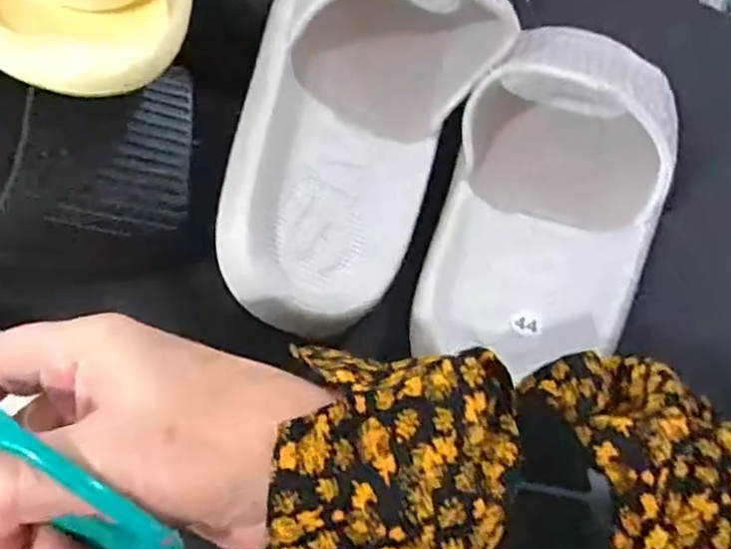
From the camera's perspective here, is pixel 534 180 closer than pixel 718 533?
No

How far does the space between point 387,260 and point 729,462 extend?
0.162 meters

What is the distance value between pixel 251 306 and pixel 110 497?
14.0 cm

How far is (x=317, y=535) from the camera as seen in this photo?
19.9 centimetres

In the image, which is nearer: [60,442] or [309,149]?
[60,442]

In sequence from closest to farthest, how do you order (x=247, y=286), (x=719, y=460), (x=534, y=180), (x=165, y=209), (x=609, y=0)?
(x=719, y=460) < (x=247, y=286) < (x=165, y=209) < (x=534, y=180) < (x=609, y=0)

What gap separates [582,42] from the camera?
41.1 centimetres

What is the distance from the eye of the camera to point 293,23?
0.343m

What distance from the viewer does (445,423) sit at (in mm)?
201

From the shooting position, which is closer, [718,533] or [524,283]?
[718,533]

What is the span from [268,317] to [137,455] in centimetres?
13.6

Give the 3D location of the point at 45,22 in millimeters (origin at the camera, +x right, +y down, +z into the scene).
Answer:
(-141, -111, 297)

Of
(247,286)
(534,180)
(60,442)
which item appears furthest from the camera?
(534,180)

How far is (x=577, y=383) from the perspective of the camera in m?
0.254

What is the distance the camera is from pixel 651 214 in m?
0.366

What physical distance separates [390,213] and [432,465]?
0.572 feet

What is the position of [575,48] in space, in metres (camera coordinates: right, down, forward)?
(0.116, -0.125, 0.402)

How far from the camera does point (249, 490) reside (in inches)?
7.77

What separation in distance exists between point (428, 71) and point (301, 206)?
0.133 m

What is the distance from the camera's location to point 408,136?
0.371 m

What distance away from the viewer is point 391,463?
20.3cm

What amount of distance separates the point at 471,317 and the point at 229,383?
0.153m

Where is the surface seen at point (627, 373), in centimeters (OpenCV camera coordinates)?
(9.9, 3.7, 28.6)
